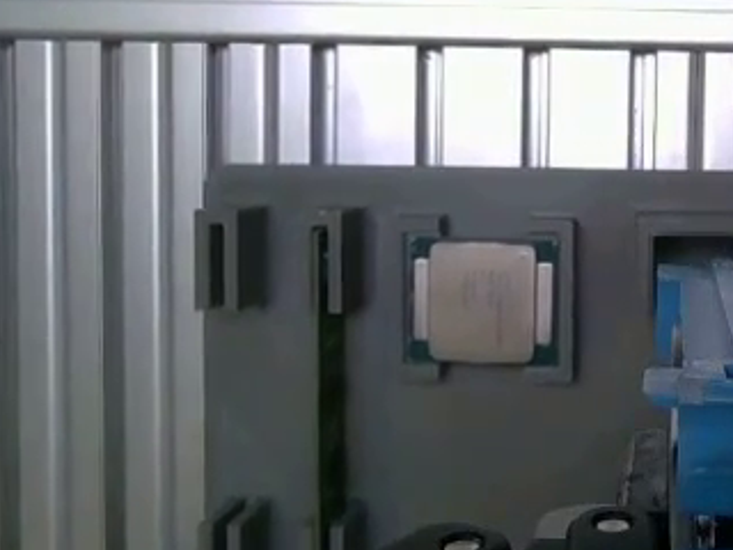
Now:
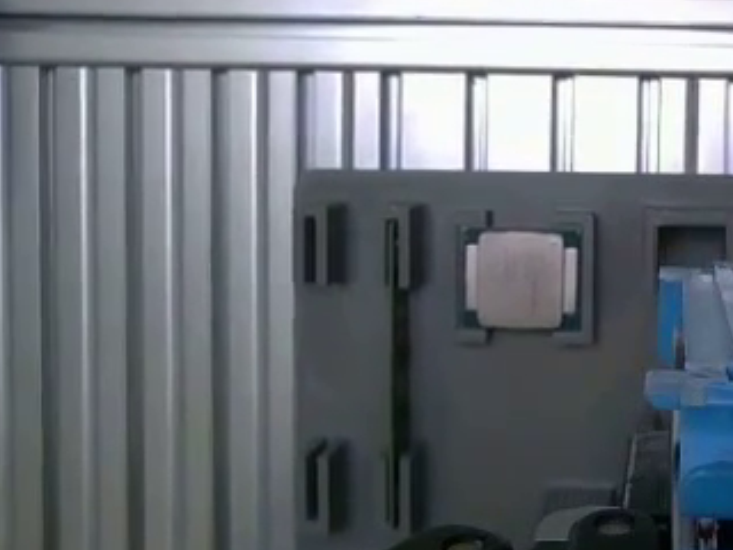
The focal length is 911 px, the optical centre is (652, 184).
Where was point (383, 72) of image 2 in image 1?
[315, 44]
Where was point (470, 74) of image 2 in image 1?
[422, 47]
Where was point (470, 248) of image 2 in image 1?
[420, 263]
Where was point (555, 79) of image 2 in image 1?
[527, 53]
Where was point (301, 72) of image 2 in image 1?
[212, 44]
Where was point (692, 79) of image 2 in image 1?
[696, 53]
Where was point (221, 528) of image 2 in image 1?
out of view
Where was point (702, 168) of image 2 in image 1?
[708, 164]
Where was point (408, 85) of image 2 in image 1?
[346, 61]
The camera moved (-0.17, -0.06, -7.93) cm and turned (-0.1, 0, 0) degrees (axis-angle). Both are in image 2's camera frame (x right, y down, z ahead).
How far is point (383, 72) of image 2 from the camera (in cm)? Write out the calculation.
Match in image 1: (315, 44)
Lens distortion: small
Without the rotation = (315, 44) rotated by (0.1, 0, 0) degrees = (315, 42)
Parallax in x = 315 − 383 = -68 px
Pixels from centre = 315 − 652 = -337 px
Depth = (focal length × move right − pixels from centre × move ahead) / parallax = (911 × (-0.17) − (-337) × (-7.93)) / (-68) = (-154.87 − 2672.41) / (-68) = -2827.28 / (-68) = 41.6 cm
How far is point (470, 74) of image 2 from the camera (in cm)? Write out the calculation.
Match in image 1: (422, 47)
Lens distortion: small
Without the rotation = (422, 47) rotated by (0.1, 0, 0) degrees = (422, 45)
Parallax in x = 422 − 470 = -48 px
Pixels from centre = 422 − 652 = -230 px
Depth = (focal length × move right − pixels from centre × move ahead) / parallax = (911 × (-0.17) − (-230) × (-7.93)) / (-48) = (-154.87 − 1823.9) / (-48) = -1978.77 / (-48) = 41.2 cm
